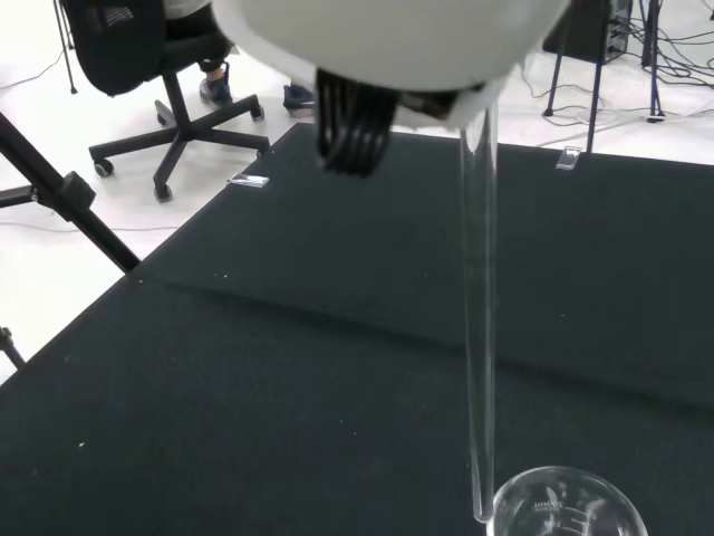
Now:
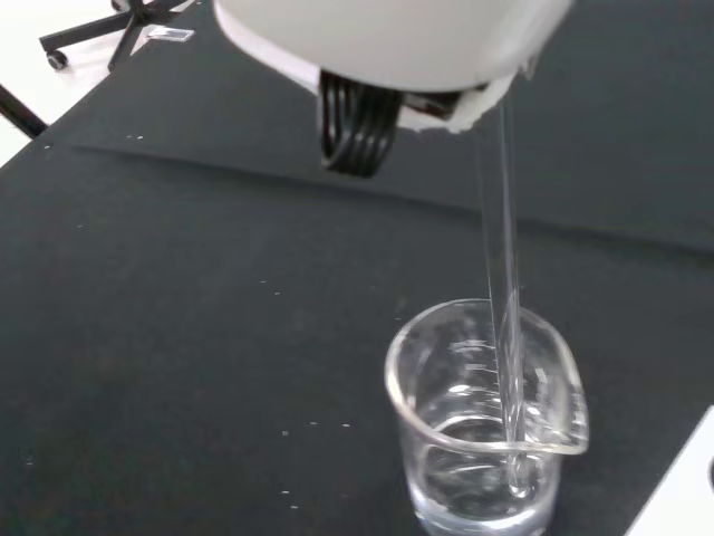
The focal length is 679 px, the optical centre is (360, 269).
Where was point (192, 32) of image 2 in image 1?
[266, 179]
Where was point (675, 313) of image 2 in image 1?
out of view
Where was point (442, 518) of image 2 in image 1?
out of view
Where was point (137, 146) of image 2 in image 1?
[222, 285]
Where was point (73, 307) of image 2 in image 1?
[170, 438]
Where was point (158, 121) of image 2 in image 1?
[240, 262]
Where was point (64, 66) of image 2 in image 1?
[109, 174]
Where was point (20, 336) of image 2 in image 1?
[124, 464]
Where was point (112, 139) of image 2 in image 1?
[198, 277]
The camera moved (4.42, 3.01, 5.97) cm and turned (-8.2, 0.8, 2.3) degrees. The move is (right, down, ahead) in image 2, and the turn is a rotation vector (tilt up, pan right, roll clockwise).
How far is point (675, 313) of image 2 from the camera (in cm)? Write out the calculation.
Same point in image 1: out of view, so can't triangulate
Estimated depth ~ 37.0 cm
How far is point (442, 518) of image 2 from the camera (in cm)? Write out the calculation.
Same point in image 1: out of view, so can't triangulate
Estimated depth ~ 27.5 cm
